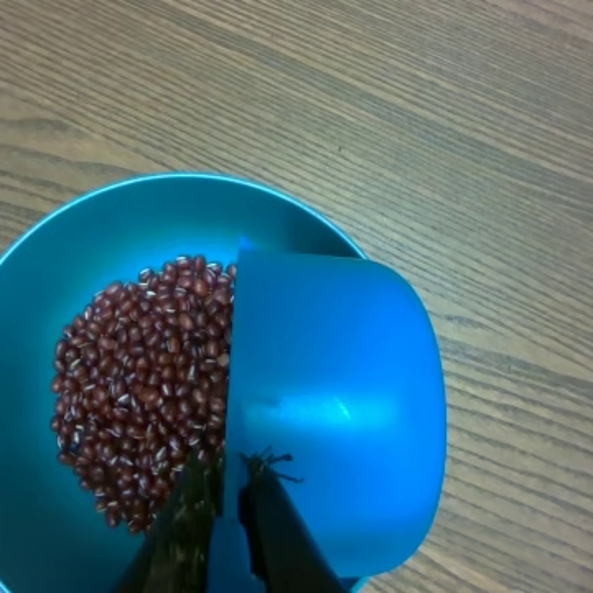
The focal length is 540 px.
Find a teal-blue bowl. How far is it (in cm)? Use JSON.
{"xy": [157, 216], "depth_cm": 21.4}
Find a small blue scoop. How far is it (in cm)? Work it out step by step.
Location: (336, 387)
Endpoints: (227, 409), (444, 423)
Size in pixels = √((444 − 227)² + (423 − 409)²) = 217 px
Actual size ≈ 4.5 cm
Distance = focal length × actual size / size in pixels = 540 × 4.5 / 217 = 11.2 cm
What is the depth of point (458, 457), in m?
0.28
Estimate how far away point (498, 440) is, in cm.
28.2
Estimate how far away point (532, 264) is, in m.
0.29
